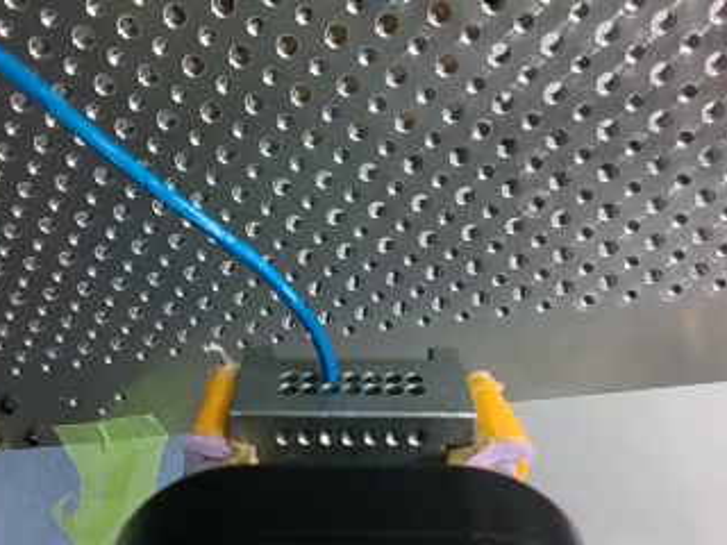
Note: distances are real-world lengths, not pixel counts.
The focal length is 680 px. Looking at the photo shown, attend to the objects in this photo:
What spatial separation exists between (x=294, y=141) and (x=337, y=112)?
2.3 cm

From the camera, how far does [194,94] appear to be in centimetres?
28.6

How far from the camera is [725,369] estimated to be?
0.359 meters

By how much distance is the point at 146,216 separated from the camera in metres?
0.324

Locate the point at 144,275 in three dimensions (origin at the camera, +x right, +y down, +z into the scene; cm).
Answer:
(-11.2, 0.2, 34.6)

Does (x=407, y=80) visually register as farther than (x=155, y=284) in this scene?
No

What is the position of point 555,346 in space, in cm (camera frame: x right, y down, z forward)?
(10.0, 3.8, 35.8)

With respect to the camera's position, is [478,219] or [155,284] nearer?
[478,219]

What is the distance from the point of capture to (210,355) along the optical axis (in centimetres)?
37.8

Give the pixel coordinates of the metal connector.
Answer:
[348, 403]

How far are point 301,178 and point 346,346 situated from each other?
103 millimetres

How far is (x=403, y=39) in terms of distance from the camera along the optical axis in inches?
10.56

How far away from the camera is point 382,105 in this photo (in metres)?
0.287

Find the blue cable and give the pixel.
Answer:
(201, 214)

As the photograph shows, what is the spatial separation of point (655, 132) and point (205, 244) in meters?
0.206

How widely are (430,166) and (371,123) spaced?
0.106 ft

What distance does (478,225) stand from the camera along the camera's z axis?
0.316 meters

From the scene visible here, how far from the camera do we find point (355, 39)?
0.884ft

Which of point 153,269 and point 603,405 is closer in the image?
point 153,269
